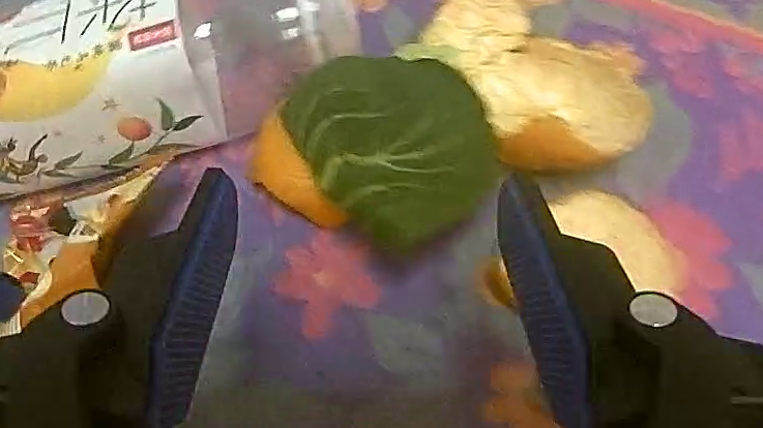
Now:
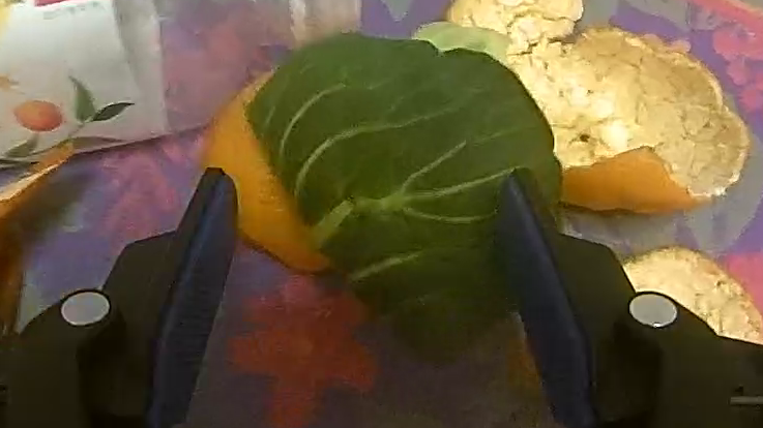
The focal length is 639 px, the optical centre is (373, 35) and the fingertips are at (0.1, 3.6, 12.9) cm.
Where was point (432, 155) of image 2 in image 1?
[398, 127]
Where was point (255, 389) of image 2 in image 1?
[291, 309]
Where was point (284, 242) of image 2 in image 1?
[311, 206]
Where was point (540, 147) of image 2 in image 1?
[478, 120]
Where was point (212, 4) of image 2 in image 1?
[253, 44]
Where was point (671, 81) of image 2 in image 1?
[596, 73]
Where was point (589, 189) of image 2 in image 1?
[521, 151]
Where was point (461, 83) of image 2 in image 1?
[421, 80]
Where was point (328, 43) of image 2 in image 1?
[331, 65]
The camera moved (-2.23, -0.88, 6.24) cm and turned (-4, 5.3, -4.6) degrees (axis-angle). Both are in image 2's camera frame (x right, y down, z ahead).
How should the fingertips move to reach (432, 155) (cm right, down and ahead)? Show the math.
In image 1: (398, 127)
Lens distortion: small
With the camera's turn undone = (398, 127) rotated by (4, -5.3, 4.6) degrees = (333, 81)
Parallax in x = 333 - 432 = -99 px
Pixels from centre = 333 - 373 = -40 px
Depth = (focal length · move right - pixels from centre · move ahead) / parallax = (639 · (-2.23) - (-40) · 6.24) / (-99) = (-1424.97 - (-249.6)) / (-99) = -1175.37 / (-99) = 11.9 cm
Right of the camera = (x - centre x) · depth / focal length = (432 - 373) · 11.9 / 639 = 1.1 cm
Down from the camera = (y - centre y) · depth / focal length = (155 - 35) · 11.9 / 639 = 2.2 cm
From the fingertips = (right, down, depth) - fingertips = (1.1, 2.2, 11.9) - (0.1, 3.6, 12.9) = (1.0, -1.4, -1.0) cm
Would closing now pinch that exact spot? maybe
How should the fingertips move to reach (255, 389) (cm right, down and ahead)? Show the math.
In image 1: (291, 309)
Lens distortion: too large to triangulate
Depth ≈ 12.3 cm
Right of the camera ≈ -2.6 cm
Down from the camera ≈ 7.8 cm
From the fingertips = (right, down, depth) - fingertips = (-2.6, 7.8, 12.3) - (0.1, 3.6, 12.9) = (-2.7, 4.2, -0.6) cm
Would closing now pinch that exact spot? no
